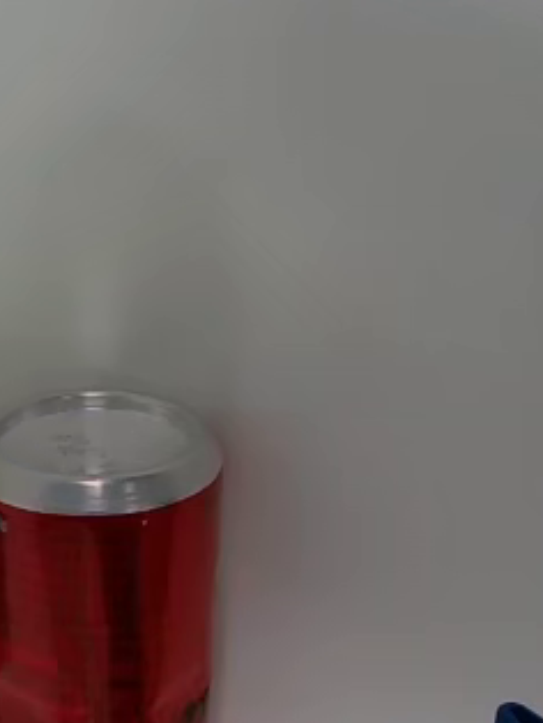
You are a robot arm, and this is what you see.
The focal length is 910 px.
what's the real distance the spot at pixel (537, 452) to the spot at pixel (459, 88)
Answer in centimeters. Answer in a sentence.
The spot at pixel (459, 88) lies at a distance from the spot at pixel (537, 452) of about 6.8 cm.

what's the real distance the spot at pixel (111, 668) to the spot at pixel (81, 657)
Answer in centimeters. Answer in a sentence.
The spot at pixel (81, 657) lies at a distance from the spot at pixel (111, 668) of about 0.6 cm.

what's the real distance the spot at pixel (123, 371) to the spot at pixel (194, 125)
Answer in centimeters. Answer in a sentence.
The spot at pixel (194, 125) lies at a distance from the spot at pixel (123, 371) of about 5.6 cm.

distance from camera to the spot at pixel (81, 657)? Answer in centimeters. Answer in a sentence.
The spot at pixel (81, 657) appears at a camera distance of 16.3 cm.

From where this photo was taken, how far away is the spot at pixel (194, 125)? Answer in centimeters. Answer in a sentence.
As far as I can tell, the spot at pixel (194, 125) is 18.2 cm from the camera.

Now determine: the spot at pixel (192, 261) or the spot at pixel (111, 668), which is farther from the camera? Answer in a sentence.
Between the spot at pixel (192, 261) and the spot at pixel (111, 668), the one lying at greater depth is the spot at pixel (192, 261).

Please tell me the depth of the spot at pixel (459, 88) as seen from the camera. Answer in centimeters. Answer in a sentence.
The camera is separated from the spot at pixel (459, 88) by 16.5 cm.

